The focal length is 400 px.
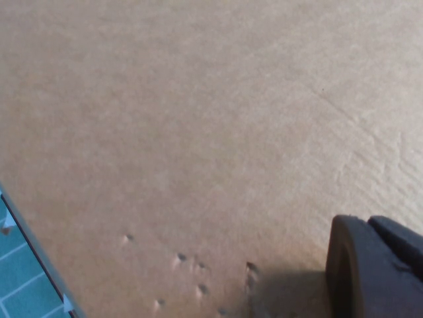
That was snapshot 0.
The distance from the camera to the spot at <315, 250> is 12.1 cm.
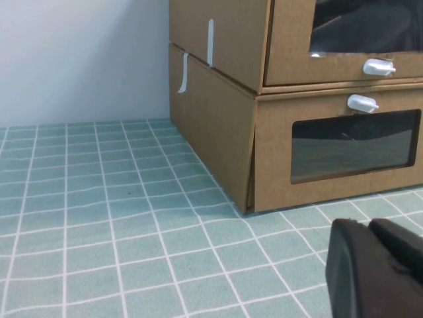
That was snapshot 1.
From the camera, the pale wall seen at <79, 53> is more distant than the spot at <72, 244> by 25.8 cm.
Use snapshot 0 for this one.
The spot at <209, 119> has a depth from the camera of 14.6 cm.
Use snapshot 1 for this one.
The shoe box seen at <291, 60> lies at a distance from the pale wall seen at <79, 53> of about 40.3 cm.
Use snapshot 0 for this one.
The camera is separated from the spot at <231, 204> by 12.8 cm.
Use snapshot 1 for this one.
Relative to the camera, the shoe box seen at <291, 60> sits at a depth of 39.0 cm.
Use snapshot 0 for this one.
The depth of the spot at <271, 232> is 12.3 cm.
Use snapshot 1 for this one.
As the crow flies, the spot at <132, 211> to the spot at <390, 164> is 32.3 cm.
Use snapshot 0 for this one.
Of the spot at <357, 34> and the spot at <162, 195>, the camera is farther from the spot at <357, 34>.
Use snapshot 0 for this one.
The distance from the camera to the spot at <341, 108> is 14.9 cm.
